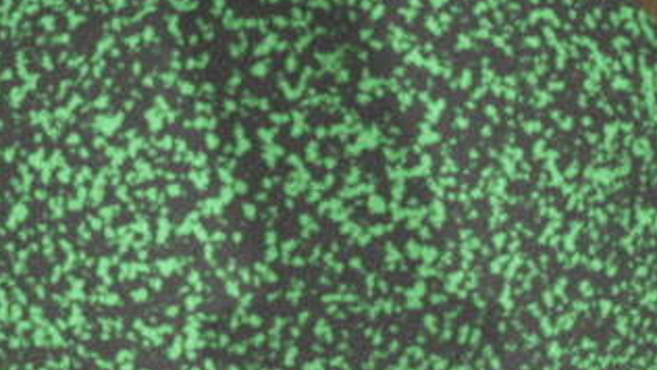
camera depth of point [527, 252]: 21.9 cm
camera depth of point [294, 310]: 21.3 cm
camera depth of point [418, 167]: 21.4 cm
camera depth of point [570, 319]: 22.2 cm
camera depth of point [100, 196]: 20.6 cm
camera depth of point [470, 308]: 21.8 cm
